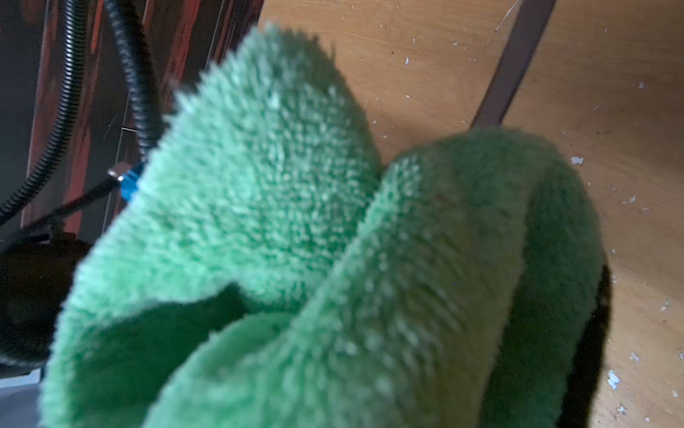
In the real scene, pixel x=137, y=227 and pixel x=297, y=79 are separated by 3.6 centimeters, point to point.
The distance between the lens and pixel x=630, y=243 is 20.0 centimeters.
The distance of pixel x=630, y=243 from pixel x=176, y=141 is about 27.2 centimeters.
